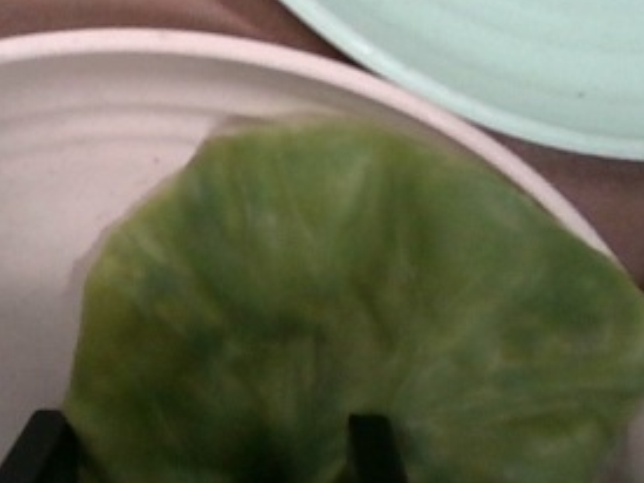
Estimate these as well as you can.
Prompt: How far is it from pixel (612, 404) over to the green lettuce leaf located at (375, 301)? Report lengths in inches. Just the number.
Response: 1.7

